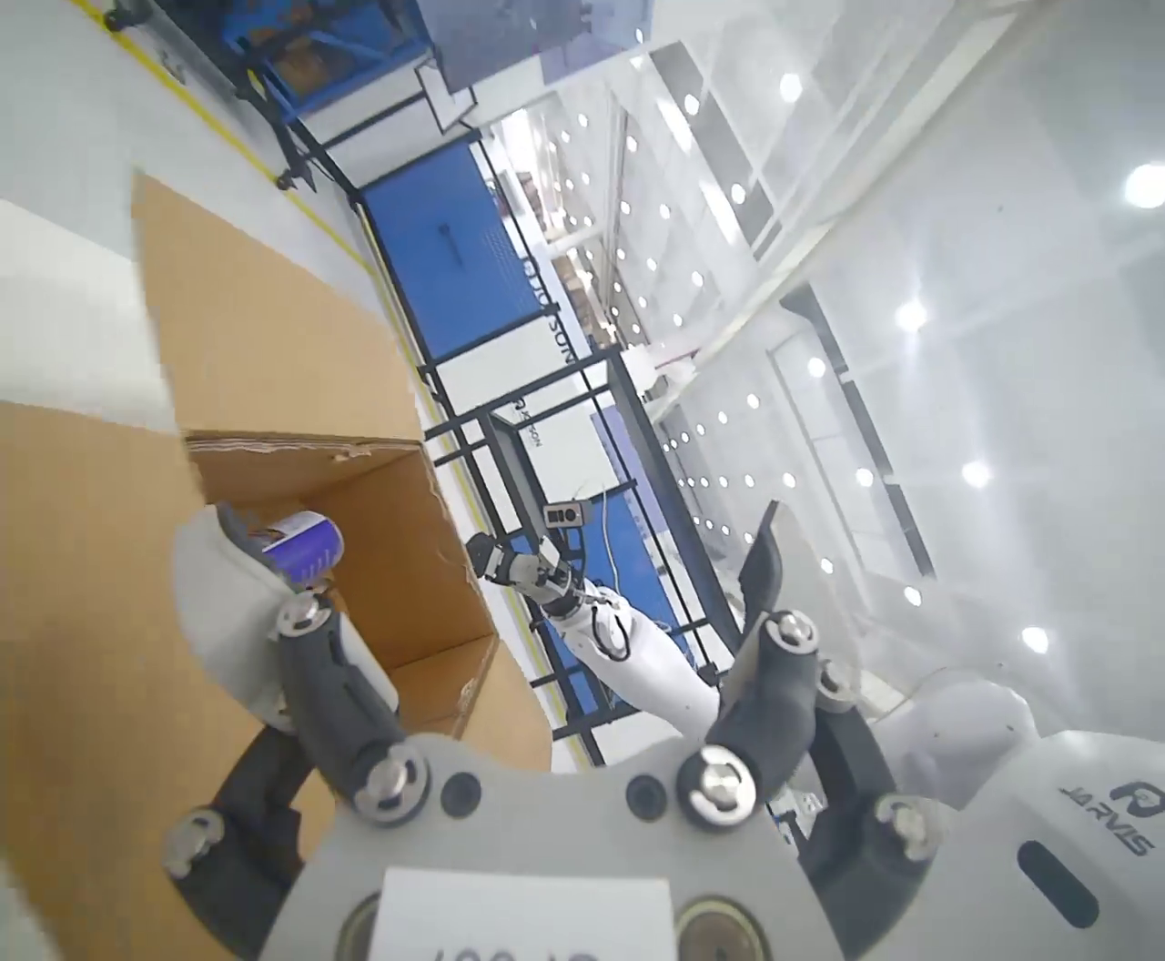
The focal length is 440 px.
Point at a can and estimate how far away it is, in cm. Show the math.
Pixel: (305, 545)
Edge pixels: (287, 517), (320, 576)
Span in the image = sqrt((320 - 287)^2 + (576 - 517)^2) = 68 px
Real span: about 5.9 cm
Depth = focal length * real span / span in the image = 440 * 5.9 / 68 = 38.2 cm
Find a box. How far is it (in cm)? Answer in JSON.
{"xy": [293, 399], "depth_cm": 25.7}
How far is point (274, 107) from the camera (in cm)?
216.8
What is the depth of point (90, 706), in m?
0.098
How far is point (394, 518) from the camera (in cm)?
47.8
